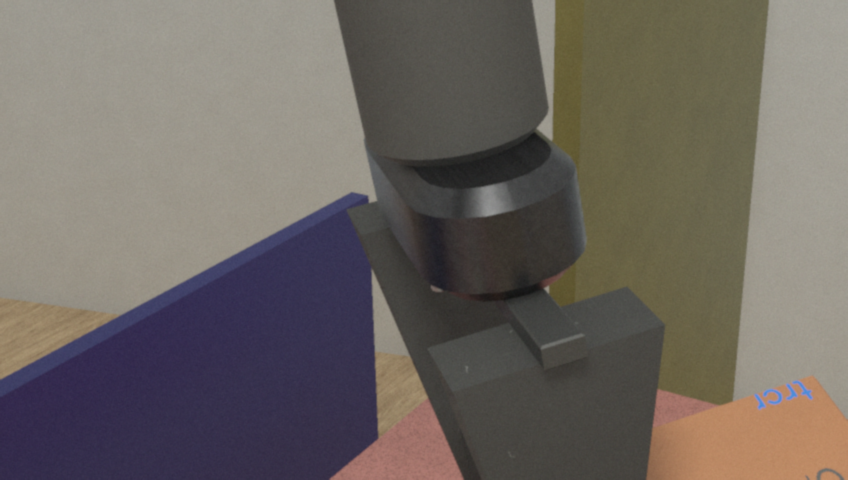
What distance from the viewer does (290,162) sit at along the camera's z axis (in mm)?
2751

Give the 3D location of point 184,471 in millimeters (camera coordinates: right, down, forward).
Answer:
(-201, 194, 1018)

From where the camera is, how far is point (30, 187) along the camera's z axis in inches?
118.87

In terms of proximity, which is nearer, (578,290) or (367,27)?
(367,27)

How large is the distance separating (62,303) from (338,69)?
1.048 m

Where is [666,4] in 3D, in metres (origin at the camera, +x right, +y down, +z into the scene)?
(0.294, -0.285, 1.470)

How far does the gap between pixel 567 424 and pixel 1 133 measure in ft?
9.647

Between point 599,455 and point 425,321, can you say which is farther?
point 425,321

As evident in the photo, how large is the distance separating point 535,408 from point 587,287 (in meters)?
1.183

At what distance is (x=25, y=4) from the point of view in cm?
282.0

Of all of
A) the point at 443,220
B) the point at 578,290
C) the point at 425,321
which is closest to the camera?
the point at 443,220

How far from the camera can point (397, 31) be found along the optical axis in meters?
0.255

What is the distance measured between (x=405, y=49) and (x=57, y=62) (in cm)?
276.0

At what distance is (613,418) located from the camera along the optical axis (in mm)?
266

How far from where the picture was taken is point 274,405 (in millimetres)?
1110

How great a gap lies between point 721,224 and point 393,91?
164.0 centimetres

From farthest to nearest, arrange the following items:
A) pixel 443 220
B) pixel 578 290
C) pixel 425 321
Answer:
pixel 578 290, pixel 425 321, pixel 443 220

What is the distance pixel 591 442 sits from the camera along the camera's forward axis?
0.268 metres

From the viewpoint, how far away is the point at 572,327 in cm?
25.1

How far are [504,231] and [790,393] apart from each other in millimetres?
132

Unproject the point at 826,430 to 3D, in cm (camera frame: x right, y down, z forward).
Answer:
(11.1, 5.2, 33.4)

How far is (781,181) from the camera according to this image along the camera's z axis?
94.65 inches
